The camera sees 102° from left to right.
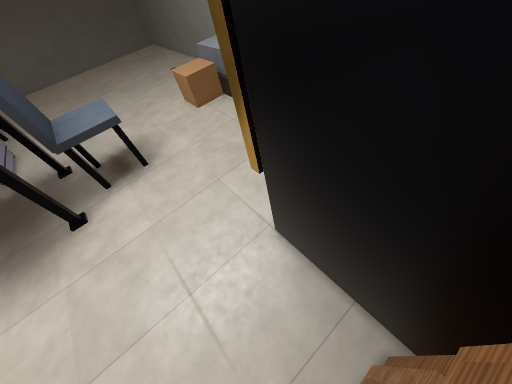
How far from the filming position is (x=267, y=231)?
4.241 feet

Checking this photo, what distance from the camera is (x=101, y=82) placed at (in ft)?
12.105

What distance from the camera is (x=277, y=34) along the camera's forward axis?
16.59 inches

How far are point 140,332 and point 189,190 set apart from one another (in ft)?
3.060

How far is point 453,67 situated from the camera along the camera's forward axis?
256mm

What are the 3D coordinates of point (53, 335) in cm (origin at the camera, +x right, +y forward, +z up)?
(-109.8, 112.0, -77.8)

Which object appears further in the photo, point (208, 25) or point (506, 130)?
point (208, 25)

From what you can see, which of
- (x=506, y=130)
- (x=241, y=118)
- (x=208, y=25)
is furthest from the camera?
(x=208, y=25)

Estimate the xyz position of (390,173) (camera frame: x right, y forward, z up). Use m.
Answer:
(0.271, 0.415, 0.037)

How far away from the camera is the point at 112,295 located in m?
1.204

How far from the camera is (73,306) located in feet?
3.944

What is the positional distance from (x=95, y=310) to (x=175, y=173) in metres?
1.059

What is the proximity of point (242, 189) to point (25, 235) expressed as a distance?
5.763 feet

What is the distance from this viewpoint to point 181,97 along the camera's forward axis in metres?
2.732

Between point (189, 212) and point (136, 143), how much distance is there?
1.257 m

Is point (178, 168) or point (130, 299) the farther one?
point (178, 168)

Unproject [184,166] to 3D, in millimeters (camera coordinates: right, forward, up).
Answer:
(-633, 1828, 226)

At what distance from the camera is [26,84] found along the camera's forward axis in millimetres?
3898

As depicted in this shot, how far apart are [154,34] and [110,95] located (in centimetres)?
220.5

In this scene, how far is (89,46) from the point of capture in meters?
4.170

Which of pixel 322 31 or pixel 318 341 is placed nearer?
pixel 322 31

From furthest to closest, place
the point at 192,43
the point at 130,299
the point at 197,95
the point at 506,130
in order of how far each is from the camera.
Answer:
the point at 192,43 > the point at 197,95 > the point at 130,299 > the point at 506,130

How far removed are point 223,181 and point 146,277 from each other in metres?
0.818
